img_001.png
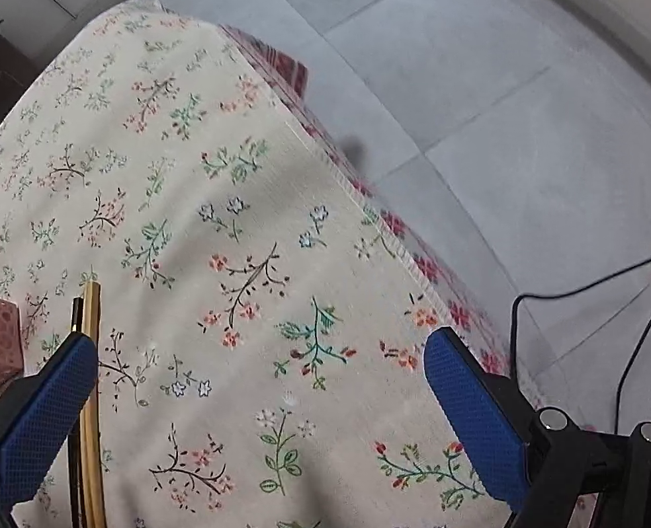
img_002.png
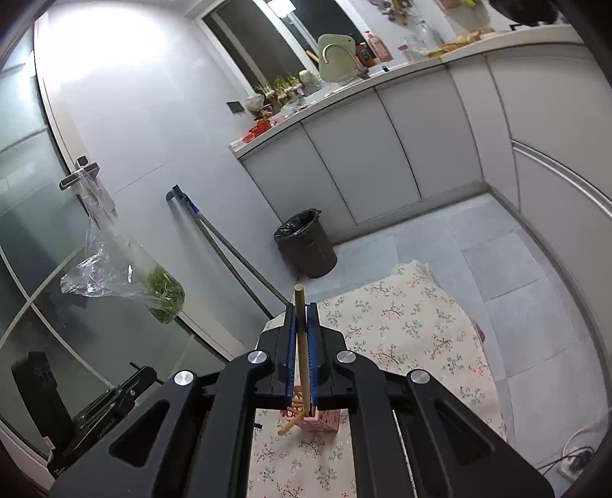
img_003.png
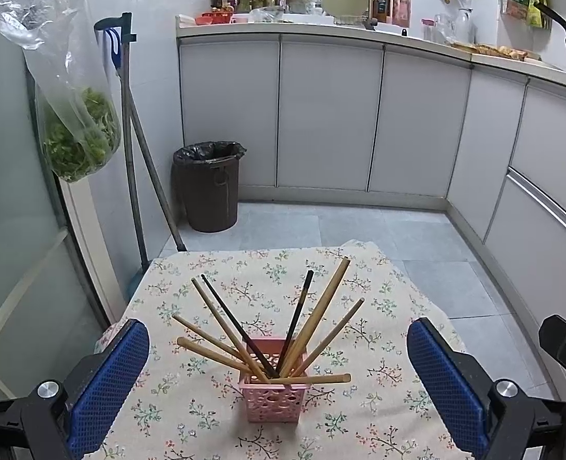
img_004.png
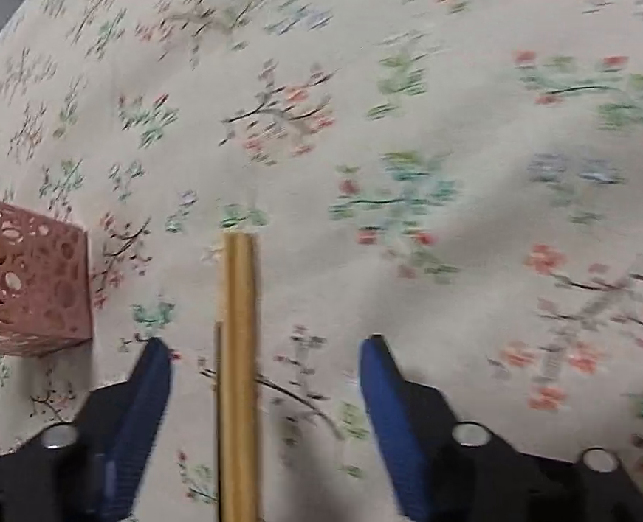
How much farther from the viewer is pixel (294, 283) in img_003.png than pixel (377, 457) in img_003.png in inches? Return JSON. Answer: {"answer_in": 11.1}
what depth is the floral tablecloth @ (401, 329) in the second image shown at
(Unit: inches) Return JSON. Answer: {"answer_in": 18.7}
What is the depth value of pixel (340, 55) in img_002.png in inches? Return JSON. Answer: {"answer_in": 41.5}
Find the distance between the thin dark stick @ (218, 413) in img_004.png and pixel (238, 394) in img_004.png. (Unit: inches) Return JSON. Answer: {"answer_in": 0.6}
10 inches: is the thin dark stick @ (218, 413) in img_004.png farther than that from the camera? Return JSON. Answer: {"answer": false}
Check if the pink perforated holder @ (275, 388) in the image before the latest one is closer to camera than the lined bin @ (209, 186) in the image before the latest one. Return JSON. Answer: {"answer": true}
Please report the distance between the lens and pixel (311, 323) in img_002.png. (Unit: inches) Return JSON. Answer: {"answer_in": 4.1}
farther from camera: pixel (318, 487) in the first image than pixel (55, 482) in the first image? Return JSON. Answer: {"answer": false}
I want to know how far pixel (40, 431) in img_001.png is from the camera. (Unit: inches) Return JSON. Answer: {"answer_in": 2.7}
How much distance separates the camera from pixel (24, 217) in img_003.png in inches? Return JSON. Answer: {"answer_in": 12.9}
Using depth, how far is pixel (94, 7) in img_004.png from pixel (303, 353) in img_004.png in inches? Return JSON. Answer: {"answer_in": 11.7}
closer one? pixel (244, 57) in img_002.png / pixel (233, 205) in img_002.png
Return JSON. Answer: {"answer": "pixel (233, 205) in img_002.png"}
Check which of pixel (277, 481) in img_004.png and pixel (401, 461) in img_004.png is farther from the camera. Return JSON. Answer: {"answer": "pixel (277, 481) in img_004.png"}
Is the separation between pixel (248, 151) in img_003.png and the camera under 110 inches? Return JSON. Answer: {"answer": true}
